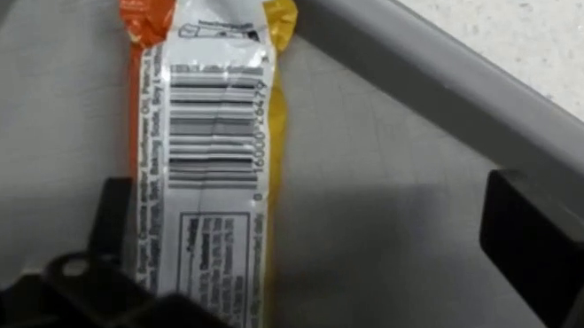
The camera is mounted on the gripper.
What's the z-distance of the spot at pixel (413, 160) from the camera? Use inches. Its depth is about 7.8 inches.
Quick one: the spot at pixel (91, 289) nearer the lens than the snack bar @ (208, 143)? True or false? true
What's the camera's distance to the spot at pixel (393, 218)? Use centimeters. Its depth is about 20.0 centimeters.
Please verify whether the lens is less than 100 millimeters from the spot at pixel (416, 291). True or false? false
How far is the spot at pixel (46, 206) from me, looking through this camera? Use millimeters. About 187 millimeters.
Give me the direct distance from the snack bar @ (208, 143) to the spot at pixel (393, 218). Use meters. They're about 0.065 meters apart.
